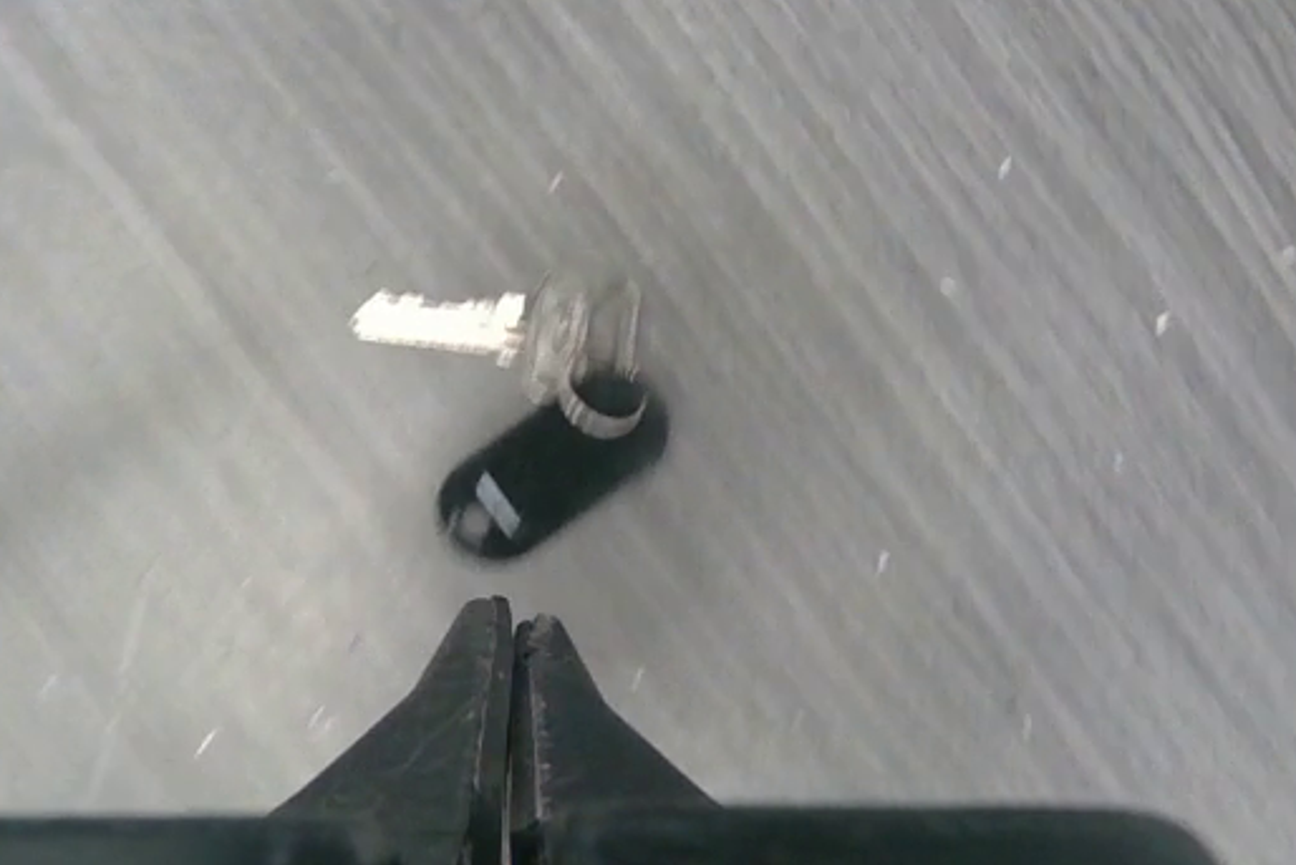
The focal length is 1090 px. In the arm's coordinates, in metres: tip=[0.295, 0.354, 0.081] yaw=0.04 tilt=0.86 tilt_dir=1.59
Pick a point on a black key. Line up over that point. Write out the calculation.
Black key: pixel (548, 467)
Where the gripper would land: (512, 592)
Error right in the image ≈ 0.007 m
Error up in the image ≈ 0.024 m
Image right, in the arm's axes = (cos(yaw), sin(yaw)) = (cos(0.04), sin(0.04)) = (0.999, 0.040)
Image up, in the arm's axes = (-sin(yaw), cos(yaw)) = (-0.040, 0.999)
Move = error right * image right + error up * image up = 0.007 * (0.999, 0.040) + 0.024 * (-0.040, 0.999) = (0.006, 0.024) m
Goal = tip + move = (0.295, 0.354) + (0.006, 0.024) = (0.301, 0.378) m
Length of the move = sqrt(0.006^2 + 0.024^2) = 0.025 m
Lined up to begin with (within 0.02 m)? 0.025 >= 0.02, so no
